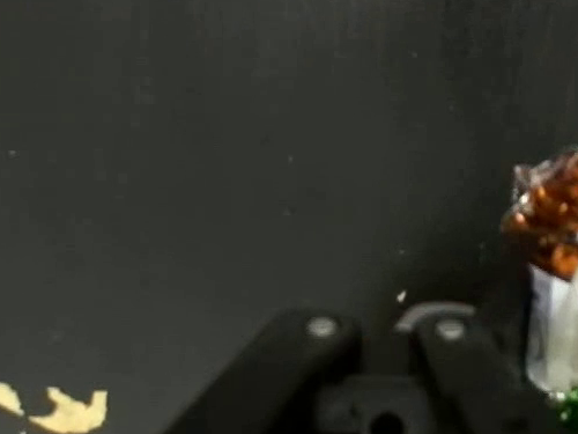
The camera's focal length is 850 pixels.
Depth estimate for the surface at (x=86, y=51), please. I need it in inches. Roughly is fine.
9 in.
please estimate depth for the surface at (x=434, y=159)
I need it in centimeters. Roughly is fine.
22 cm.
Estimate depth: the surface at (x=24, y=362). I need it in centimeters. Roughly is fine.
27 cm.
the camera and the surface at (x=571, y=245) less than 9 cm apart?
No.
